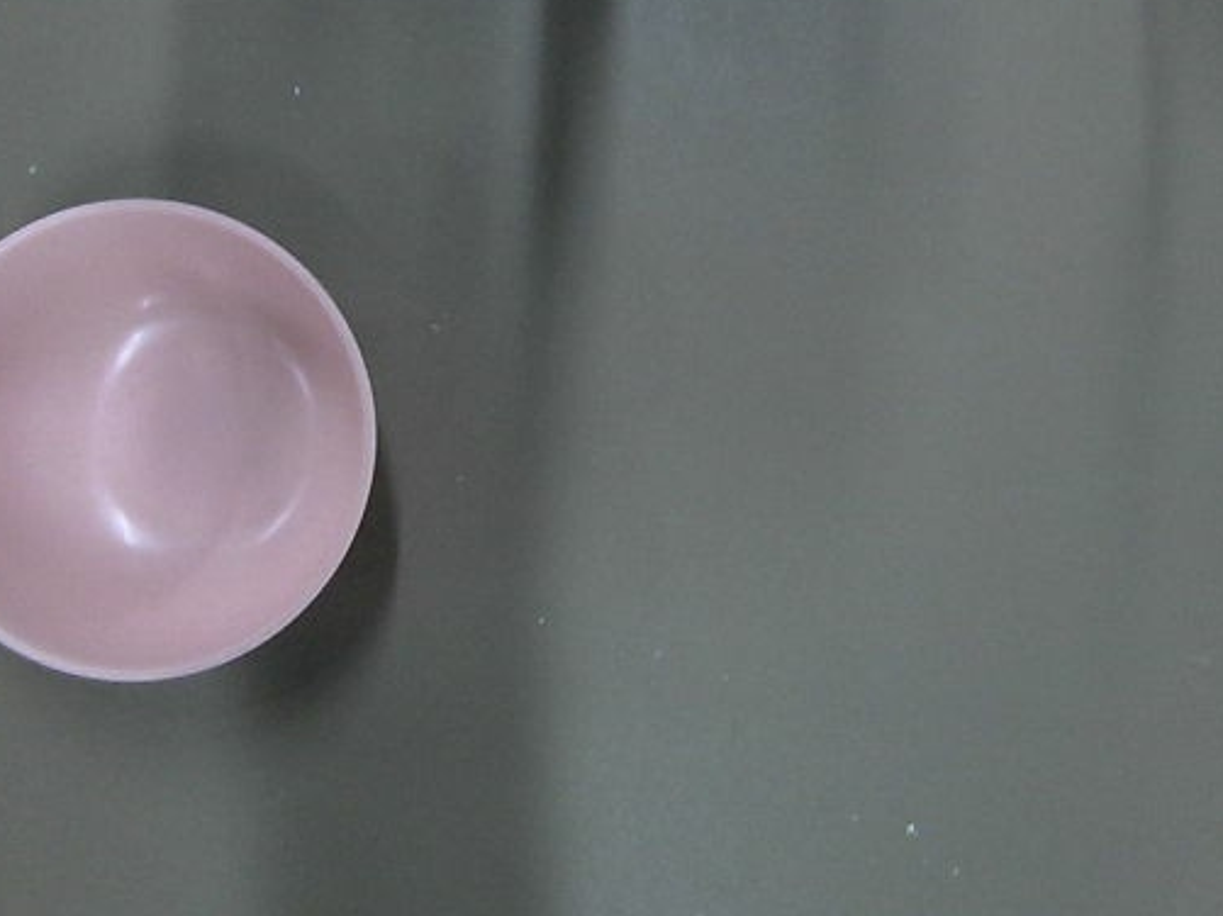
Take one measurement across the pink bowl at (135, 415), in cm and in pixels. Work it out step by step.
True size ≈ 13.6 cm
Opposite edges: (135, 200), (135, 678)
Apparent size = 678 - 200 = 478 px
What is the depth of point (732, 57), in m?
0.375
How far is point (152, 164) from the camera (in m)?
0.375
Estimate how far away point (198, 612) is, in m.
0.347
